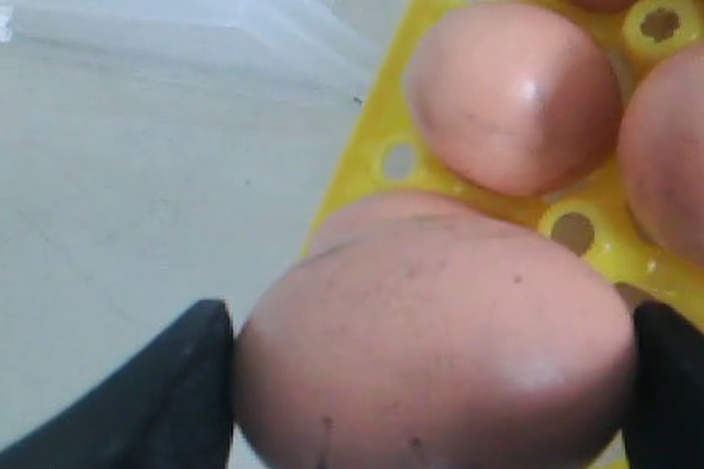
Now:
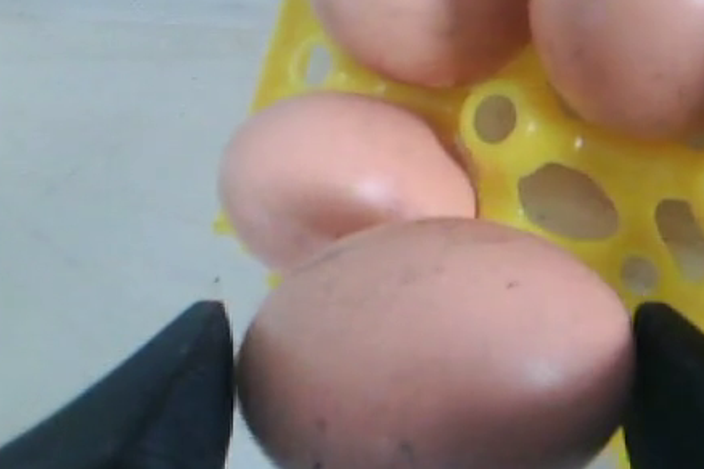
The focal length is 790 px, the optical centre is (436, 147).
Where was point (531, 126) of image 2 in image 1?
[607, 246]
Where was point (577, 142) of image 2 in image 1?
[651, 265]
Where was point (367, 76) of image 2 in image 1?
[448, 177]
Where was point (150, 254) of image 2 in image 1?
hidden
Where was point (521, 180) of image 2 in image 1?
hidden
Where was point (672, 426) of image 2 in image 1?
on the gripper
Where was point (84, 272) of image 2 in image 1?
[132, 327]
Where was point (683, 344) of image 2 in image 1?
on the gripper
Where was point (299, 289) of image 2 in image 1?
moved
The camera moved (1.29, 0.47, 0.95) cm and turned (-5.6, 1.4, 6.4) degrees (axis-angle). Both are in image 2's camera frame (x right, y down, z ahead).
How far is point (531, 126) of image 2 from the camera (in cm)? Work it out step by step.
Same point in image 1: (607, 246)
Lens distortion: small
Corrected for the turn = (607, 246) rotated by (5.6, -1.4, -6.4) degrees = (591, 150)
Parallax in x = 591 - 531 = 60 px
Pixels from centre = 591 - 436 = 155 px
Depth = (focal length * move right - pixels from centre * move ahead) / parallax = (790 * 1.29 - 155 * 0.95) / 60 = (1019.1 - 147.25) / 60 = 871.85 / 60 = 14.5 cm
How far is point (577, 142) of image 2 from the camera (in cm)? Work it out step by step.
Same point in image 1: (651, 265)
Lens distortion: small
Corrected for the turn = (651, 265) rotated by (5.6, -1.4, -6.4) degrees = (636, 163)
Parallax in x = 636 - 577 = 59 px
Pixels from centre = 636 - 436 = 200 px
Depth = (focal length * move right - pixels from centre * move ahead) / parallax = (790 * 1.29 - 200 * 0.95) / 59 = (1019.1 - 190) / 59 = 829.1 / 59 = 14.1 cm
